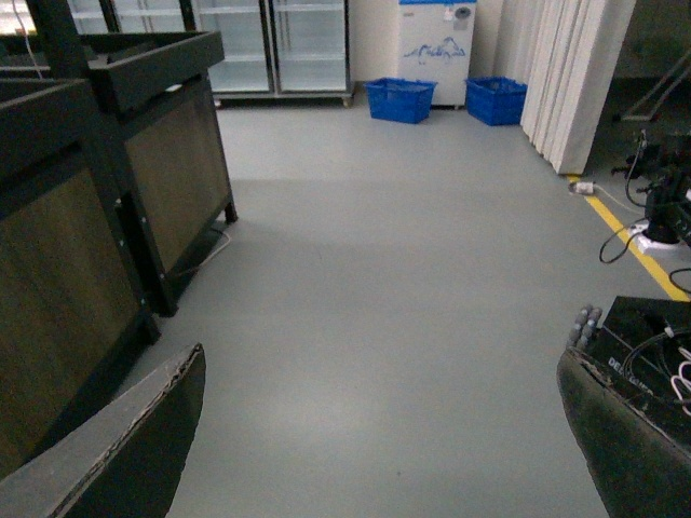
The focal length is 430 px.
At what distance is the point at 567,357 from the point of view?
0.318 ft

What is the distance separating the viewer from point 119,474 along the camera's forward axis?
6.8cm

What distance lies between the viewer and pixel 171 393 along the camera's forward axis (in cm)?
8.1

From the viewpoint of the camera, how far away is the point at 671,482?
6.9 centimetres

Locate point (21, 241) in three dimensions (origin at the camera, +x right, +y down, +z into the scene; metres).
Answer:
(-0.606, -0.043, 0.795)

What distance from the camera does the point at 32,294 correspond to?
81.2cm

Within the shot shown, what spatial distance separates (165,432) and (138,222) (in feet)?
3.75

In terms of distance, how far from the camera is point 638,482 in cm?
7.5

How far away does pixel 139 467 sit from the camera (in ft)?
0.24

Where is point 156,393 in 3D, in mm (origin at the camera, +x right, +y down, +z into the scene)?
(-35, 24, 79)

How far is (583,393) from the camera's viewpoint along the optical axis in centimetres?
8.9

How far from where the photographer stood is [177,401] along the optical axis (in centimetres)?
8.4

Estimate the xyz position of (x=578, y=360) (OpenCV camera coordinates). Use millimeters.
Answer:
(50, 21, 92)
